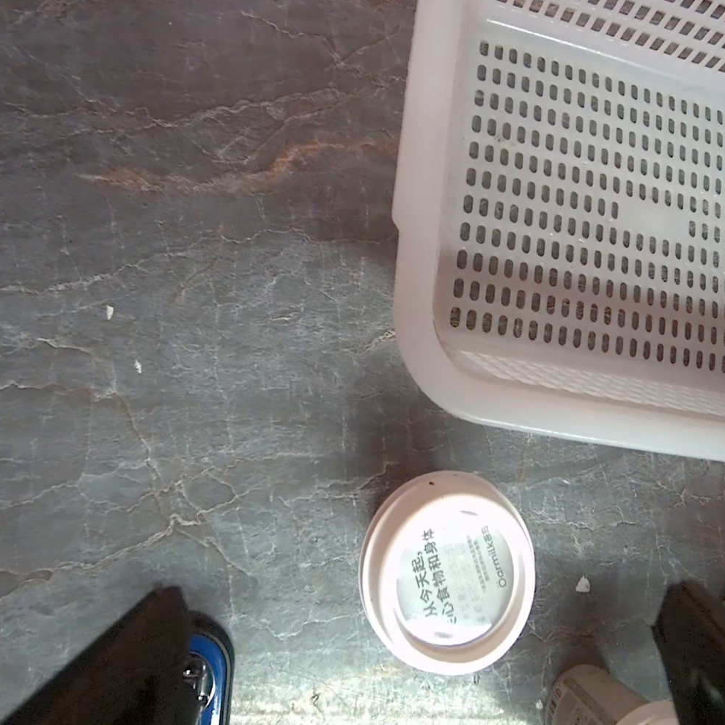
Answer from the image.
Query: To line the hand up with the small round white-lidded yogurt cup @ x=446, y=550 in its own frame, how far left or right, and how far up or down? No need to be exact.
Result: right by 1 cm / down by 8 cm
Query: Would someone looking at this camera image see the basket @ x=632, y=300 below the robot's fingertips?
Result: no
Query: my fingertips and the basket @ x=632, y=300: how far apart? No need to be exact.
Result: 26 cm
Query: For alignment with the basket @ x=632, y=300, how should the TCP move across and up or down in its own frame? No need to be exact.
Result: right by 13 cm / down by 4 cm
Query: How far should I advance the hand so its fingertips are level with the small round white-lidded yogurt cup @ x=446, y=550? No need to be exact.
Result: 8 cm
